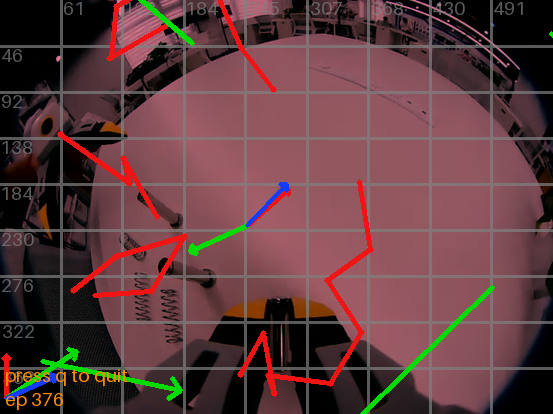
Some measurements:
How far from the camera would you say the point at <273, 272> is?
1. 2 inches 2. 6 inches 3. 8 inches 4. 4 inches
2
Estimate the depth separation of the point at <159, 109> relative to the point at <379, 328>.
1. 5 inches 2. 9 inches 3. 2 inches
2
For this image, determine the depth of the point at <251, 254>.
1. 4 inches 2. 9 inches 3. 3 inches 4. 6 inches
4
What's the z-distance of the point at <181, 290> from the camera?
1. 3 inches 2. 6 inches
2
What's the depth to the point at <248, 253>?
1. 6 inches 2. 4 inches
1
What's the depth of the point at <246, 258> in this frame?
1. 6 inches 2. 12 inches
1
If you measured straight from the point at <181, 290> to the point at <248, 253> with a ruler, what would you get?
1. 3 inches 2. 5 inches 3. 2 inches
1
